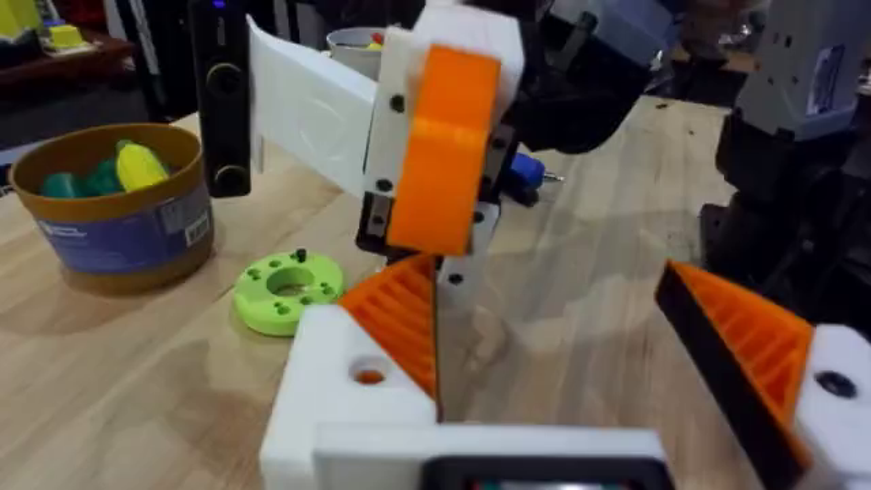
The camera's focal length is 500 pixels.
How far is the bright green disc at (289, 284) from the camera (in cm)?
41.7
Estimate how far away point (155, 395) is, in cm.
33.5
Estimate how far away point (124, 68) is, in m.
3.339
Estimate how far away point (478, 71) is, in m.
0.143
